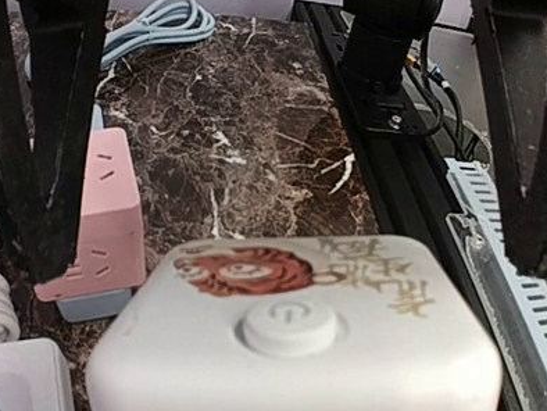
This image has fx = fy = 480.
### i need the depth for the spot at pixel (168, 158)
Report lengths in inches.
Roughly 13.9 inches.

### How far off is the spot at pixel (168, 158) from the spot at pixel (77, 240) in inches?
Somewhere around 10.3 inches.

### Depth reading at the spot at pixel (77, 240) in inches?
Around 3.8 inches.

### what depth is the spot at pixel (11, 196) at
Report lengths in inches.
It's about 2.9 inches away.

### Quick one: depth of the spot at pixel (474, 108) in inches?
Looks like 19.2 inches.

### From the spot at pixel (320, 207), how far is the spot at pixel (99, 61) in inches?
I get 9.8 inches.

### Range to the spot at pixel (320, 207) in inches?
I'd estimate 13.5 inches.

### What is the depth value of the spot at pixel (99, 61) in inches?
Its depth is about 4.2 inches.

